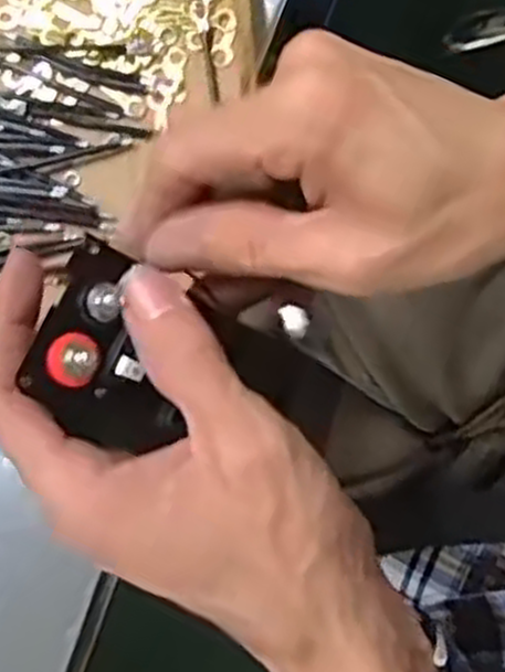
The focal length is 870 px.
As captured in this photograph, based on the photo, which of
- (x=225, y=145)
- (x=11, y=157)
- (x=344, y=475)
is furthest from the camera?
(x=344, y=475)

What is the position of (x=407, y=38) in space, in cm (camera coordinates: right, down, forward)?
(20.9, -40.2, 112.9)

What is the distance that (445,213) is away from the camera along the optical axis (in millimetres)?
247

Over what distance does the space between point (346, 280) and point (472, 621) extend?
0.279 m

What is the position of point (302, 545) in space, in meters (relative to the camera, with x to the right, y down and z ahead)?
(0.014, 0.056, 0.249)

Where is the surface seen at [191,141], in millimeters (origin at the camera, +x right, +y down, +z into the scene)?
(-18, -57, 249)

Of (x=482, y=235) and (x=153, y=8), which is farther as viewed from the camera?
(x=153, y=8)

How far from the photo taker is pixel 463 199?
0.247 m

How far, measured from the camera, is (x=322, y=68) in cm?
23.6

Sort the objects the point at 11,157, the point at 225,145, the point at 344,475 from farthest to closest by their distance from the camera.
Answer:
the point at 344,475, the point at 11,157, the point at 225,145

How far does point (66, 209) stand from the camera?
354mm

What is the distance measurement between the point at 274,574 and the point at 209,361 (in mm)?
61

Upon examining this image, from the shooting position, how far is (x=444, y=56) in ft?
3.740

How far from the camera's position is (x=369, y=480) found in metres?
0.499

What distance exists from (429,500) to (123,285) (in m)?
0.273

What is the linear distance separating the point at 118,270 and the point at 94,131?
0.342 feet

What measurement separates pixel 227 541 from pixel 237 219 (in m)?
0.093

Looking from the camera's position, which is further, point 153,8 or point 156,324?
point 153,8

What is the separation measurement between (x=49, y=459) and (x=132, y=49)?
18.7 cm

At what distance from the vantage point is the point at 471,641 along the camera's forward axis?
18.46 inches

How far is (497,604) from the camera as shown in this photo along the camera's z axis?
45.3 centimetres

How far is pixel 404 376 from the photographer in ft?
1.578
